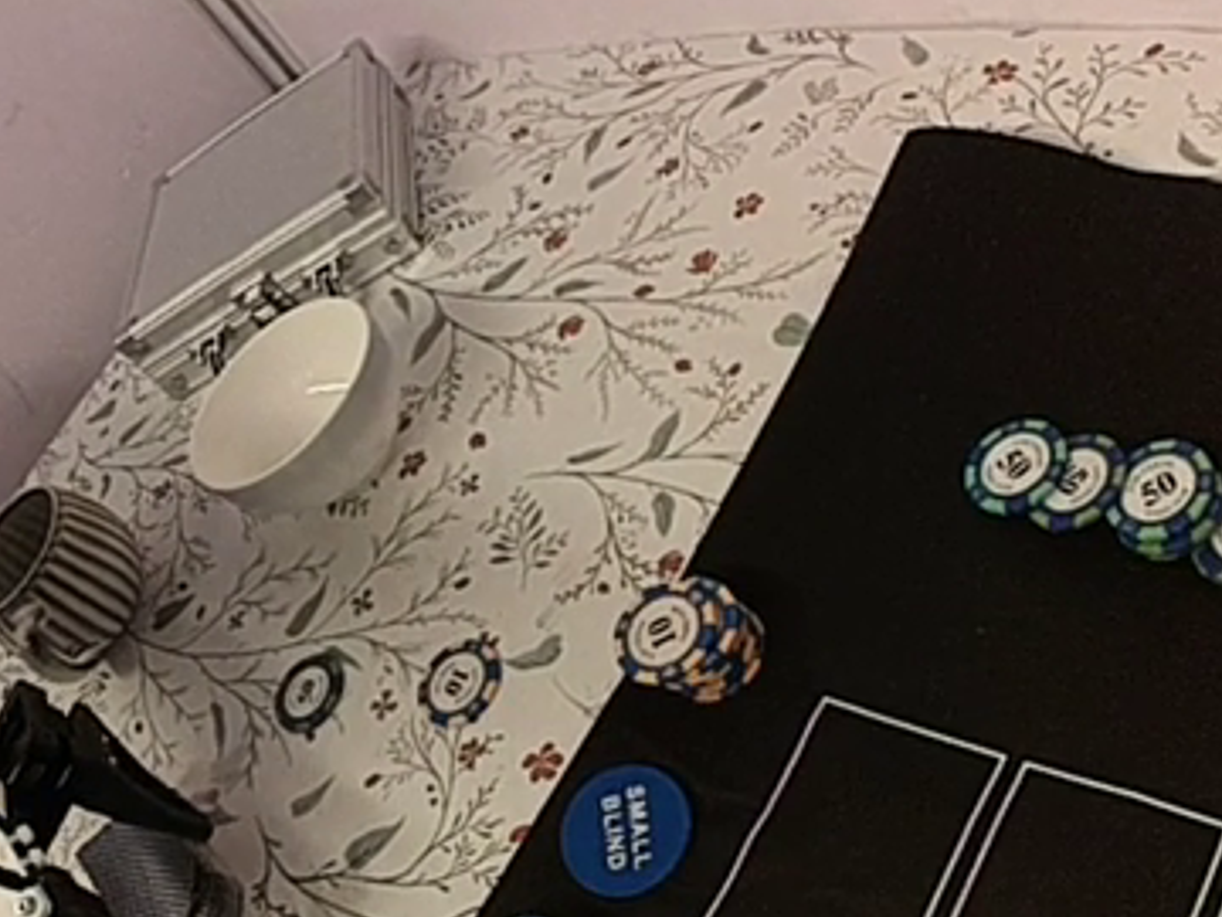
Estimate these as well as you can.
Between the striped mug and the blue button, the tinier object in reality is the blue button.
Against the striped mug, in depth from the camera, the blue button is closer.
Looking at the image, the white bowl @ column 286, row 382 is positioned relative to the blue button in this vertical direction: up.
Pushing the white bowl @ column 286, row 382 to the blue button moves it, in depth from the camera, closer
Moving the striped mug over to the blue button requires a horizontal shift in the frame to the right.
